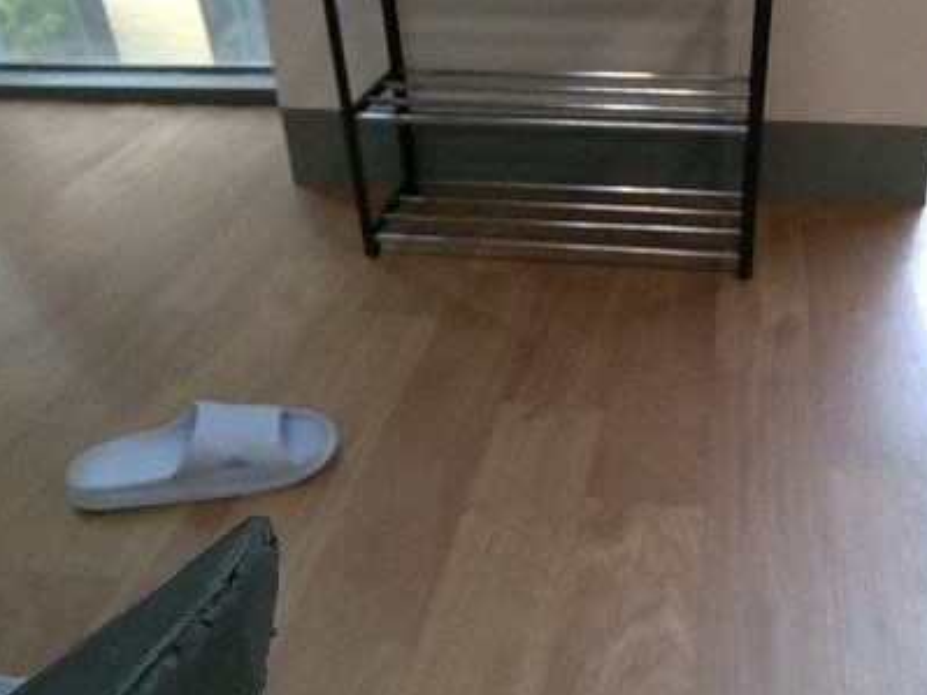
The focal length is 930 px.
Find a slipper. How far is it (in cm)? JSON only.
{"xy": [226, 447], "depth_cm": 86.4}
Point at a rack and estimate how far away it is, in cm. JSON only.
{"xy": [609, 219], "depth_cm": 131.7}
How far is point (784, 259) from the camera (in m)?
1.206
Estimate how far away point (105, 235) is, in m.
1.281
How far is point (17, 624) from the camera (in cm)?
72.7
